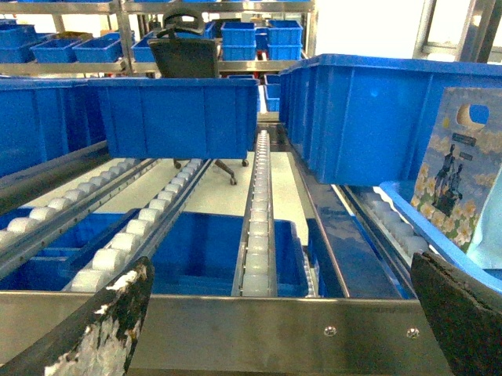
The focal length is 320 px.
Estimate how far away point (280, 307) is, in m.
0.220
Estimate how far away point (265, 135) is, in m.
0.943
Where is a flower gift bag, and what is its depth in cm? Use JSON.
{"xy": [453, 195], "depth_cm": 30.0}
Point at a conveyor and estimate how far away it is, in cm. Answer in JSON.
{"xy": [358, 321], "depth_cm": 21.5}
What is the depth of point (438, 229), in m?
0.320
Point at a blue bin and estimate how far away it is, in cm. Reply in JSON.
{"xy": [202, 117], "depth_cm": 67.1}
